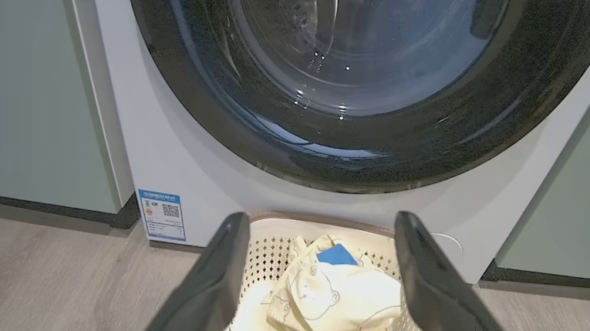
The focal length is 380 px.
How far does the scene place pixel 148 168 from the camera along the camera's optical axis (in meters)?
0.59

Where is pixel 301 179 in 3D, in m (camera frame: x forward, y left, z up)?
(0.509, -0.010, -0.020)

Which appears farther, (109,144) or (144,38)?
(109,144)

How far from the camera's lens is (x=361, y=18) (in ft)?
1.42

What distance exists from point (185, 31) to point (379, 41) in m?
0.22

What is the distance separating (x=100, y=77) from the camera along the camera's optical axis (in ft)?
1.69

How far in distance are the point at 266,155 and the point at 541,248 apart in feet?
1.54

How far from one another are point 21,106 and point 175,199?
247mm

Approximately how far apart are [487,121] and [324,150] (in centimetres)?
19.6

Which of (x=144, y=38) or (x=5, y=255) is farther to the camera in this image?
(x=5, y=255)

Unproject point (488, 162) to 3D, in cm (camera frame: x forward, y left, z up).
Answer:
(49.4, -26.3, 0.3)

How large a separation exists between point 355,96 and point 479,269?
0.39m

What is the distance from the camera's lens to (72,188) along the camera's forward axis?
638mm

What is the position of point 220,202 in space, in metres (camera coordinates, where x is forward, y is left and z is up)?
(0.610, 0.117, -0.059)

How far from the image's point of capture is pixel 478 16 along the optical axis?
1.267ft

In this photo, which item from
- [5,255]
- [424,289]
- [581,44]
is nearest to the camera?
[424,289]

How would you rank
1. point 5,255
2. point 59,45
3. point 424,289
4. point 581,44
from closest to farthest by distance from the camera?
1. point 424,289
2. point 581,44
3. point 59,45
4. point 5,255

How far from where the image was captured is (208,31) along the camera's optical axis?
1.407 feet

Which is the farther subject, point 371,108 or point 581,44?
point 371,108

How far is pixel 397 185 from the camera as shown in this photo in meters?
0.48

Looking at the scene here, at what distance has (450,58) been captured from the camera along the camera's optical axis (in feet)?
1.39

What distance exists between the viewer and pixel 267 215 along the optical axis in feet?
1.94

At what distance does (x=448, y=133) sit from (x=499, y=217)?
0.21m
